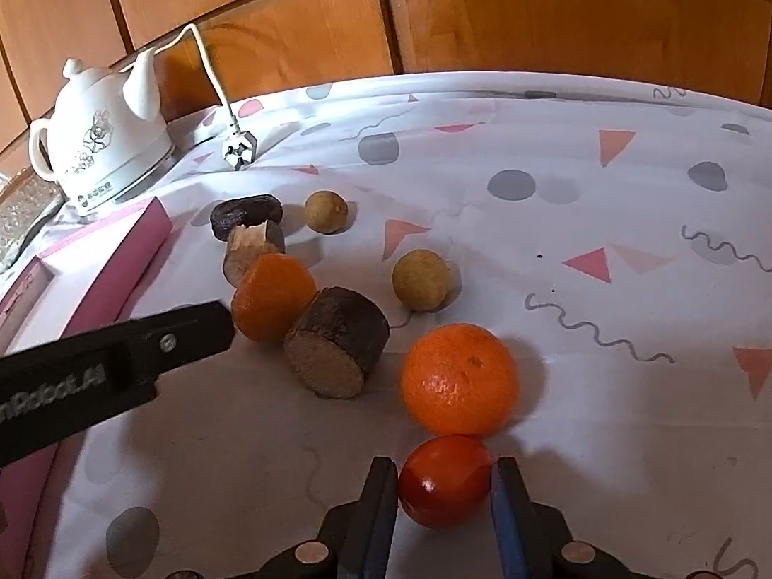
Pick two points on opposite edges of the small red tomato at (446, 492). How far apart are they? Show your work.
True size ≈ 2.7 cm
Edges: (446, 436), (446, 528)
Size in pixels = 528 − 436 = 92 px
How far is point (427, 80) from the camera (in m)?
0.354
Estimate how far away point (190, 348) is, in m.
0.122
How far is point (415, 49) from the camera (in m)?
0.360
